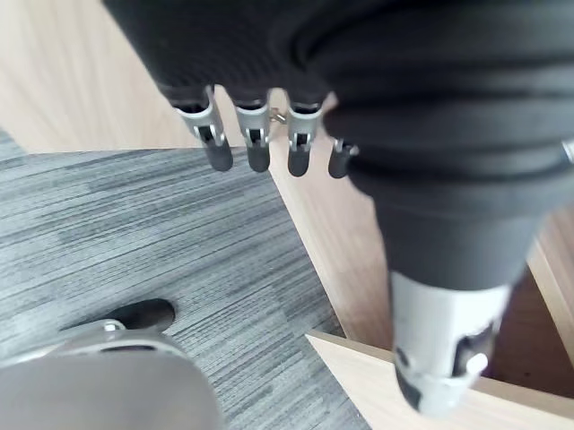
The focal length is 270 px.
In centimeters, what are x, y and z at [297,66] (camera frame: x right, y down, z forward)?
(0.1, -3.4, 5.8)

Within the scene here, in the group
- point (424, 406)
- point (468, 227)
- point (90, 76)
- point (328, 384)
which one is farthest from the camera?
point (328, 384)

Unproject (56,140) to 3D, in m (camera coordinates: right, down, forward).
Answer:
(-0.363, -0.126, 0.412)

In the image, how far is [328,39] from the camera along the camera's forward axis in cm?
4.7

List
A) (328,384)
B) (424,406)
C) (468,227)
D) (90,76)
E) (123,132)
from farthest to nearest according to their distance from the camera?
(328,384) > (123,132) > (90,76) > (424,406) > (468,227)

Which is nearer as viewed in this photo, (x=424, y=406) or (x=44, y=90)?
(x=424, y=406)

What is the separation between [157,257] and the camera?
0.528 m

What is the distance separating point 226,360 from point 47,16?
55.5 centimetres

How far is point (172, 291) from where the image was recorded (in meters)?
0.526

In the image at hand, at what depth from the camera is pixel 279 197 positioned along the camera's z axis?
0.662 m

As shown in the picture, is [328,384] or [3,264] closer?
[3,264]

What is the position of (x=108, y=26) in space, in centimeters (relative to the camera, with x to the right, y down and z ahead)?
(-17.5, -18.6, 25.3)

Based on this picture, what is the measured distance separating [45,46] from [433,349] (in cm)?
38.8

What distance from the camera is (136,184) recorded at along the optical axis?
54.1 cm

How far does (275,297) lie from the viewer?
0.605 meters

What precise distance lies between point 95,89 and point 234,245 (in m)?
0.356

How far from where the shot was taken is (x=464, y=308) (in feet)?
0.188

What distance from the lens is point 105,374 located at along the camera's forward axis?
0.174 m

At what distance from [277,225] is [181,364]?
0.443 m

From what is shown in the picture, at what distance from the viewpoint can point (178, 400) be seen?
192mm

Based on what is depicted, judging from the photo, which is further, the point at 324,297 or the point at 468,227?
the point at 324,297

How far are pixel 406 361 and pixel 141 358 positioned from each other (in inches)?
7.63

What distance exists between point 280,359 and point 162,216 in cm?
38.9
